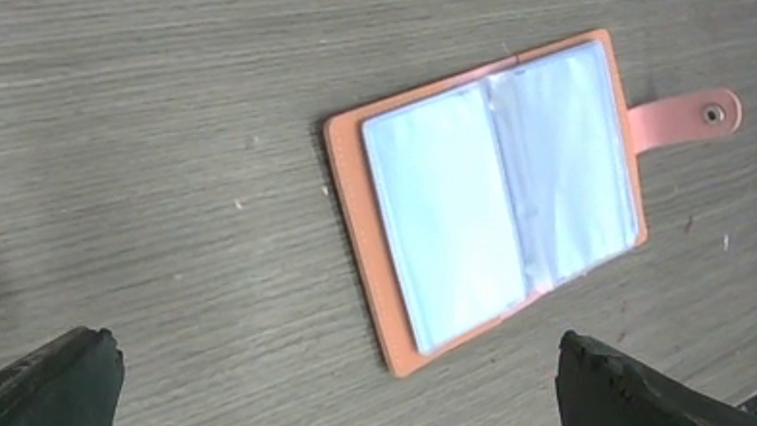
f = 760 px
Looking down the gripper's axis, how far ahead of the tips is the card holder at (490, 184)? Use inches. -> 5.4 inches more.
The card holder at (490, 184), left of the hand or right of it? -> Right.
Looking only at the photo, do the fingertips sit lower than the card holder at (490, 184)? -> Yes.
